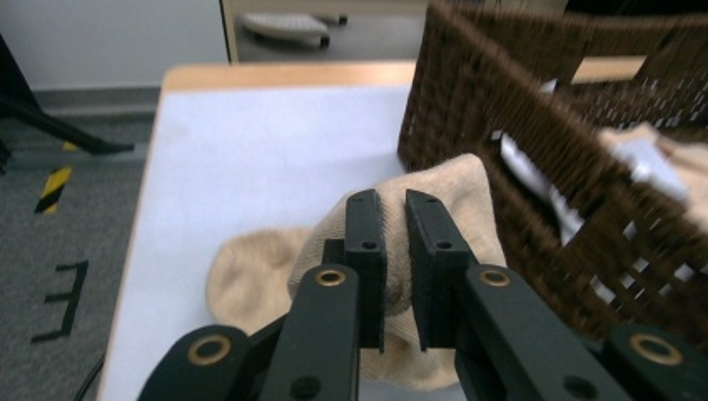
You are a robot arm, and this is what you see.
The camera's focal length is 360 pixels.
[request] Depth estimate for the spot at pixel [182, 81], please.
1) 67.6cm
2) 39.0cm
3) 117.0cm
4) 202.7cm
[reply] 2
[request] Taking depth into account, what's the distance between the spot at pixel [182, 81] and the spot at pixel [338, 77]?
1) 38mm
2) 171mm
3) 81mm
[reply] 2
